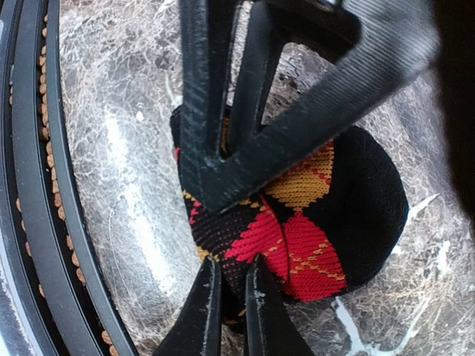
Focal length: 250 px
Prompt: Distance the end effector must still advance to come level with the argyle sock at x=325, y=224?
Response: 20 millimeters

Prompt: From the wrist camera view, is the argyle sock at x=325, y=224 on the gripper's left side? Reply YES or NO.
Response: NO

